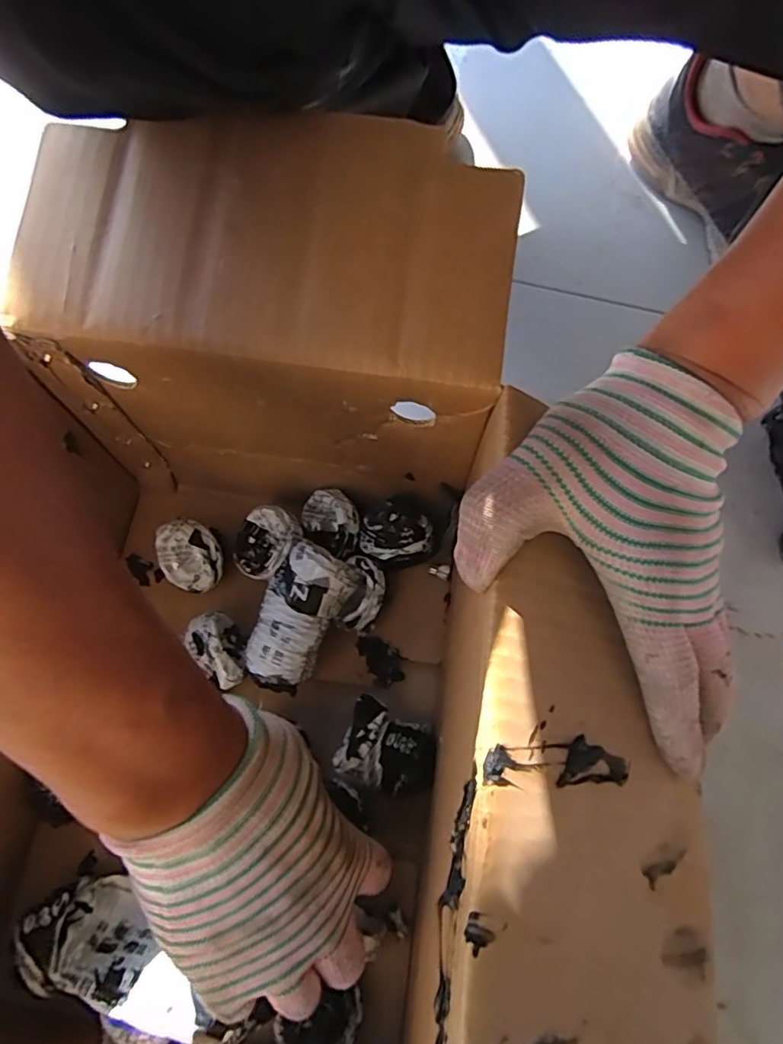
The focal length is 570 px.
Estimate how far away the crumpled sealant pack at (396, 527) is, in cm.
40.5
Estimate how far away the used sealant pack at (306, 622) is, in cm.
37.1
